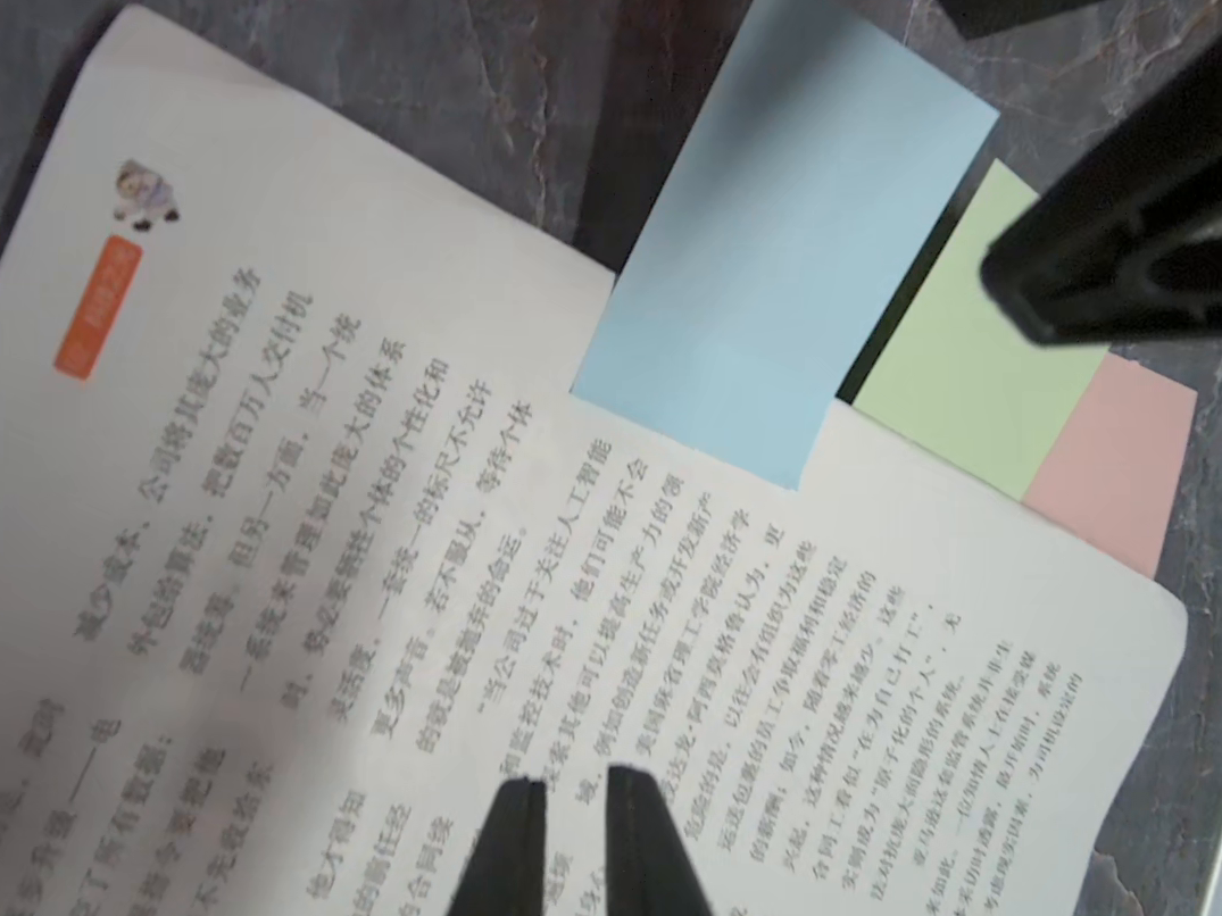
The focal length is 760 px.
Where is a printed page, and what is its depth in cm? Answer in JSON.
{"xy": [271, 574], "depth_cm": 13.0}
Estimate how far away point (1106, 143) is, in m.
0.09
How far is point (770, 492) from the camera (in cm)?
15.6
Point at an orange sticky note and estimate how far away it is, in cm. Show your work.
Pixel: (1104, 484)
Endpoints: (1086, 540), (1172, 381)
Size in the image = √((1172 - 1086)² + (540 - 381)²) = 181 px
Physical size ≈ 4.4 cm
Distance from the camera = focal length · physical size / size in the image = 760 · 4.4 / 181 = 18.5 cm
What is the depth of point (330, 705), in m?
0.13
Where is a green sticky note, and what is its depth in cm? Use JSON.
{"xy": [967, 390], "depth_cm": 17.0}
